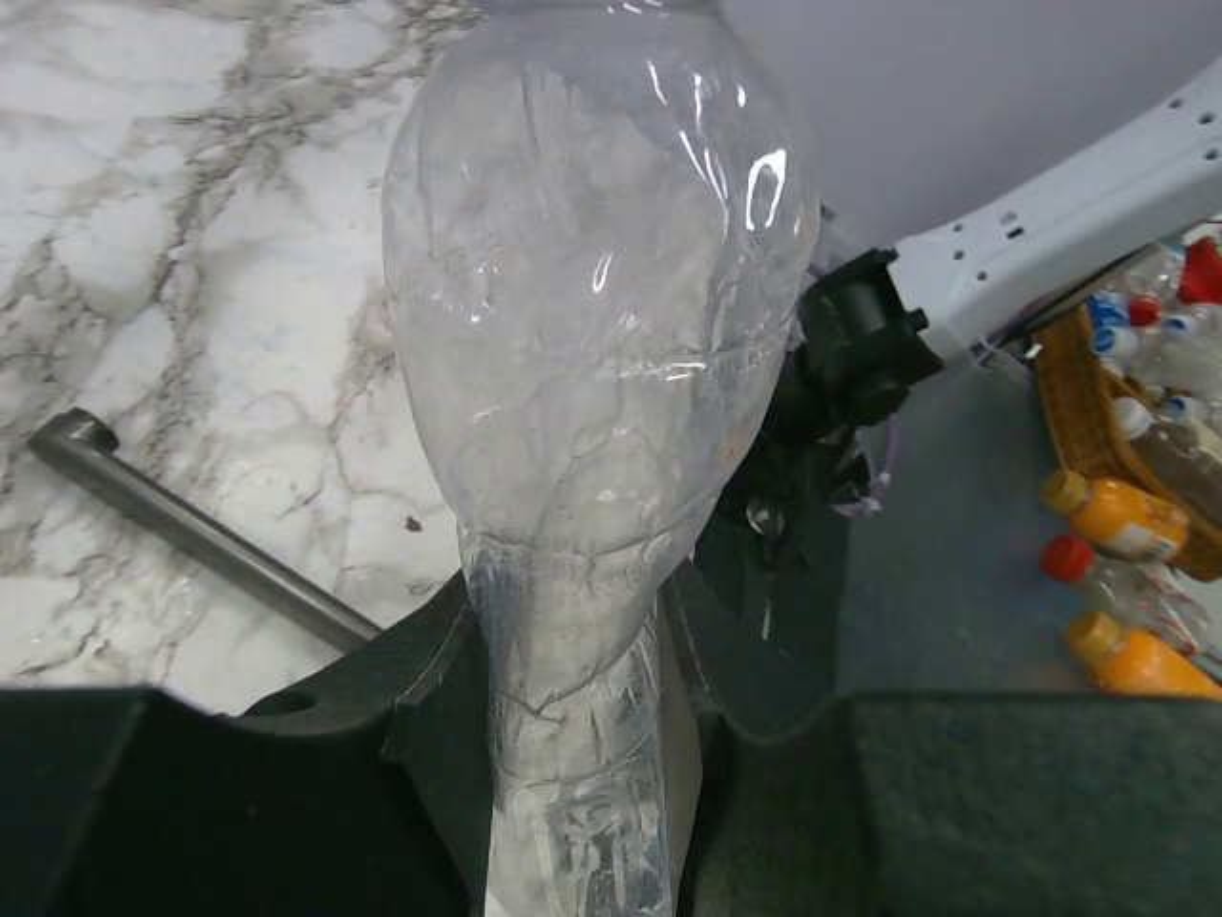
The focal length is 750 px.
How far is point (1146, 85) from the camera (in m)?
0.601
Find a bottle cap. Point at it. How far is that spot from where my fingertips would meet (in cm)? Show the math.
Where the fingertips would meet: at (583, 563), depth ≈ 14.9 cm
Bottle cap: at (1066, 554), depth ≈ 64.5 cm
Ahead = object depth − fingertip depth = 64.5 − 14.9 = 49.6 cm
Right of the fingertips ≈ 39.7 cm
Down from the fingertips ≈ 5.7 cm
Distance = √(ahead² + right² + down²) = √(49.6² + 39.7² + 5.7²) = 63.8 cm
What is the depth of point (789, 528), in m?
0.516
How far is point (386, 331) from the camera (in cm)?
43.1
